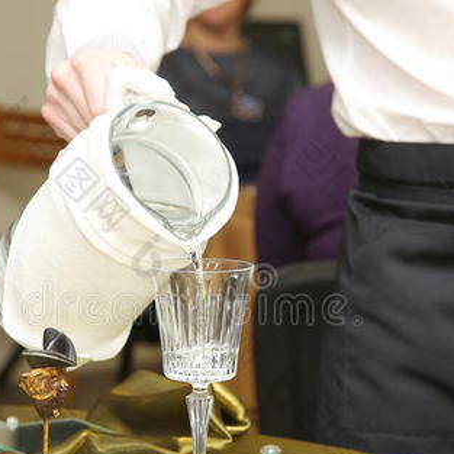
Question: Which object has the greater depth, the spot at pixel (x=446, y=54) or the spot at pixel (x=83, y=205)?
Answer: The more distant is the spot at pixel (x=446, y=54).

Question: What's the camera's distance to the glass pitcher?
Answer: It's 130 cm away.

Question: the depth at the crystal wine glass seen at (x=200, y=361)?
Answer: I'd say 139 cm.

